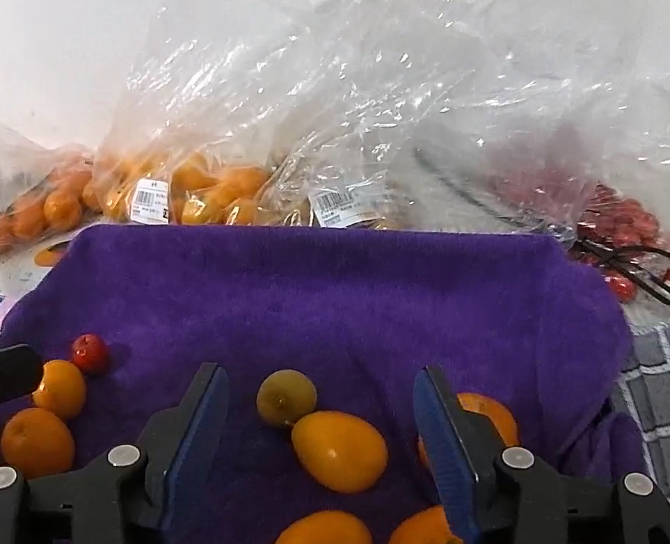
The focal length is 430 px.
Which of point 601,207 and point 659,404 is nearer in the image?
point 659,404

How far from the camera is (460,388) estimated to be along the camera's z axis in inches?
7.94

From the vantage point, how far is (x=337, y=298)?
256 millimetres

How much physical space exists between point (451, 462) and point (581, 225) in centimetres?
24.3

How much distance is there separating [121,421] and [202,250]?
121mm

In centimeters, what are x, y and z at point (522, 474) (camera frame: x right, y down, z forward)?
(3.5, 3.8, 6.9)

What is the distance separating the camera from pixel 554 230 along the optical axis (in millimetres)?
247

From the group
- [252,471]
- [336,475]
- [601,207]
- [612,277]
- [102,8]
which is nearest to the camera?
[336,475]

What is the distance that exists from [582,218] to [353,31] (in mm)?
204

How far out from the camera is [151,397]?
0.207 metres

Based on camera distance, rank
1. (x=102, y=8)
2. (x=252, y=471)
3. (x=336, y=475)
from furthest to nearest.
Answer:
1. (x=102, y=8)
2. (x=252, y=471)
3. (x=336, y=475)

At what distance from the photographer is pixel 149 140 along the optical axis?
321 mm

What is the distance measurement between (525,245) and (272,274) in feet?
0.512

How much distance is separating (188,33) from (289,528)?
0.317 m

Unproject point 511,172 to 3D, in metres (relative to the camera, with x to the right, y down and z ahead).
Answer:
(0.107, -0.059, 0.238)

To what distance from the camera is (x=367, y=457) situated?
0.509 ft

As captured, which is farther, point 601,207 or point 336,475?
point 601,207

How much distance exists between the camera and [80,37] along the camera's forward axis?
1.085ft

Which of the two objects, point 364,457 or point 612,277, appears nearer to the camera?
point 364,457

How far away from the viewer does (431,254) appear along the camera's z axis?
0.813 feet

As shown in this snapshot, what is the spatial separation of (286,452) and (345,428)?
0.038 metres

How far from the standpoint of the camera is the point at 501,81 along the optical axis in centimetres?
20.1

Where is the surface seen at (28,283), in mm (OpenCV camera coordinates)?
(-257, 11, 293)
